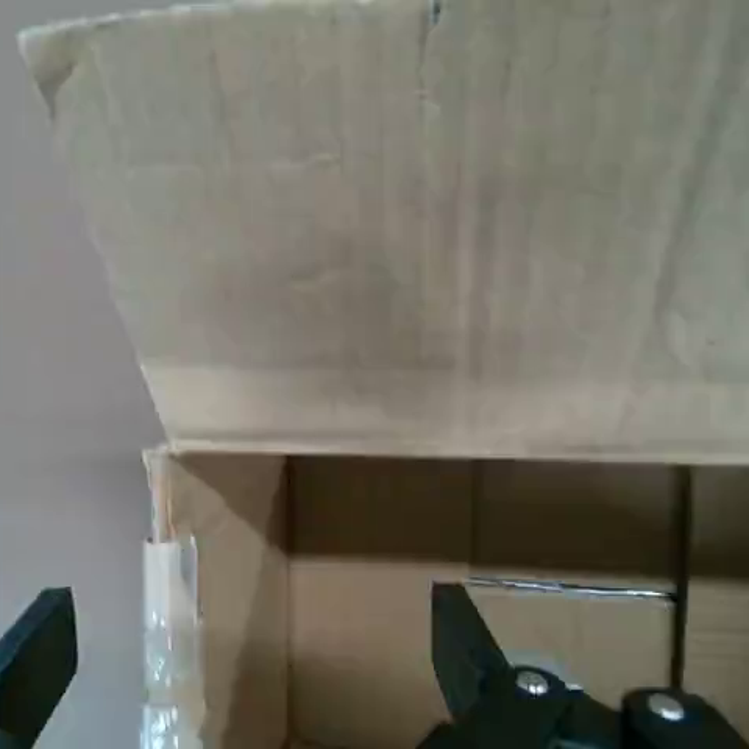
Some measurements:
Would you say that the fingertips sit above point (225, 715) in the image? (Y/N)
Y
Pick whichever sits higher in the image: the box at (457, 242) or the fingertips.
the box at (457, 242)
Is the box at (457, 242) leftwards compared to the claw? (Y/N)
N
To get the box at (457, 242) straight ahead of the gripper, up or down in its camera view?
up
